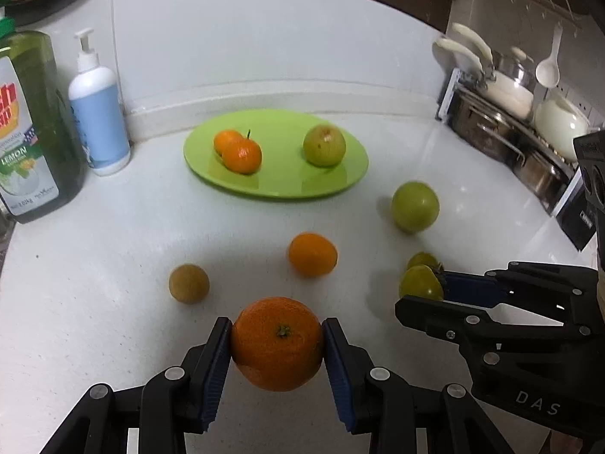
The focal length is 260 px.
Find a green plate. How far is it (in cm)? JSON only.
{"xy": [280, 185], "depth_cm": 24.9}
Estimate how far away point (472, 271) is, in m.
0.216
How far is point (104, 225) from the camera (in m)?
0.216
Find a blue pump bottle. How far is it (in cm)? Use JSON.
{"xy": [99, 111], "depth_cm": 20.4}
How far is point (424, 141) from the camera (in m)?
0.416
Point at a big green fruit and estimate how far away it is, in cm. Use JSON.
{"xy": [414, 207], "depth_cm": 21.1}
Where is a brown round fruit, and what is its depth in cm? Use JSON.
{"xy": [189, 283], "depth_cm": 16.2}
